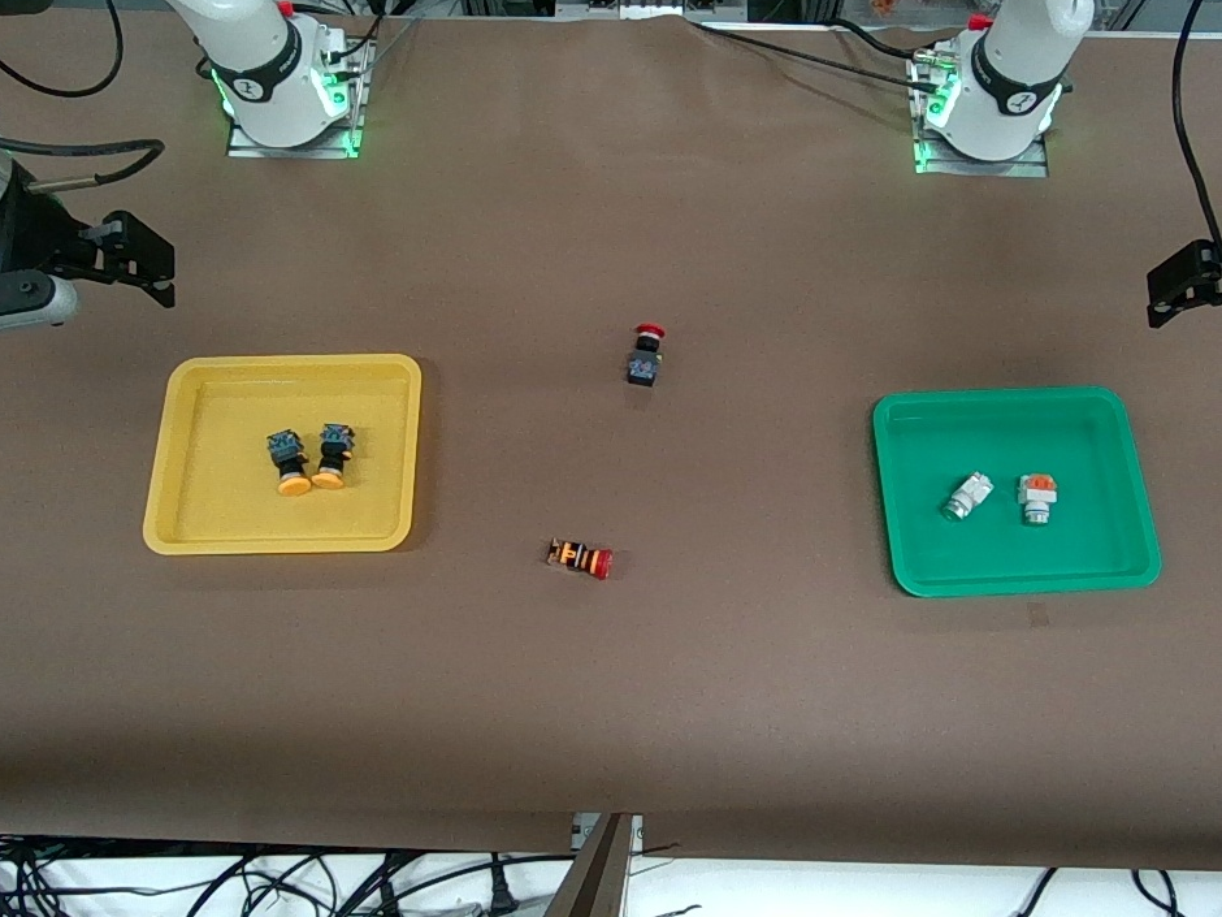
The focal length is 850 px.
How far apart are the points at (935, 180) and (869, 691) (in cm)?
73.3
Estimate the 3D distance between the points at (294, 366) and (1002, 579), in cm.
94.4
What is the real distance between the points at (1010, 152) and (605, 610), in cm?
88.9
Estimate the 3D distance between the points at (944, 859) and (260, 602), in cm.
85.8
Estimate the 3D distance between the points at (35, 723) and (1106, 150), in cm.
162.2
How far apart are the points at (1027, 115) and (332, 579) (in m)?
1.12
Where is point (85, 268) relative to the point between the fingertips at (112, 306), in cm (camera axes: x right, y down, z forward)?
2.8, -1.4, -7.9
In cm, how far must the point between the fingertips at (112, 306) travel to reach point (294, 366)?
42.9
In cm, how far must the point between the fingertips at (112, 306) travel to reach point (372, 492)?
43.6
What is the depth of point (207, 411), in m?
1.12
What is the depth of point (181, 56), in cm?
130.5
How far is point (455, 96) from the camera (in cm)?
128.6
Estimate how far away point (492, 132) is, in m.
1.26
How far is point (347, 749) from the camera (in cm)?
99.1
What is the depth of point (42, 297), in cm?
67.9
